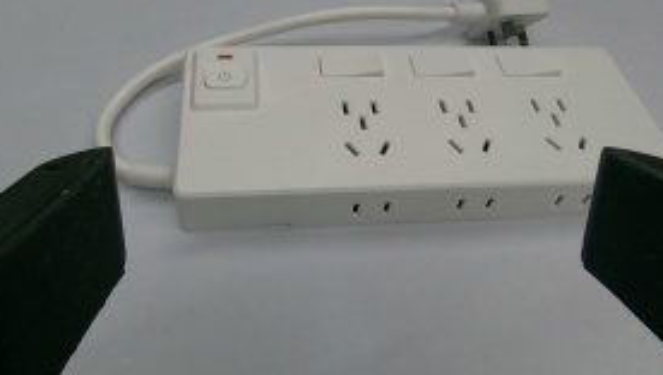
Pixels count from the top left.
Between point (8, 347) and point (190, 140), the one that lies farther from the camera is point (190, 140).
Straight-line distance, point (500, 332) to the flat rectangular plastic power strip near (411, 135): 8.5 centimetres.
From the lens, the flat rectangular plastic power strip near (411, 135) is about 22.0 centimetres away.
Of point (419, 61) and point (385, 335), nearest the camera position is point (385, 335).
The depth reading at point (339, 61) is 24.4 centimetres.
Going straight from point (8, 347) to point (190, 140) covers 14.9 centimetres.
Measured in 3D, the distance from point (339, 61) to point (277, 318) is 12.1 centimetres.
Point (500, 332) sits 19.9 centimetres from the camera.
